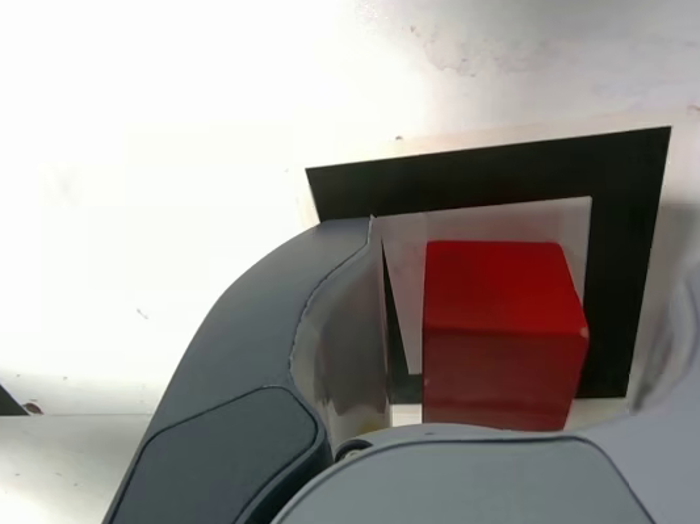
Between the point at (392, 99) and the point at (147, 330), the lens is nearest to the point at (392, 99).
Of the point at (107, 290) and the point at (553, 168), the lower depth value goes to the point at (553, 168).
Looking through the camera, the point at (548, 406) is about thirteen centimetres away.
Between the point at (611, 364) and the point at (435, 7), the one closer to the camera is the point at (435, 7).
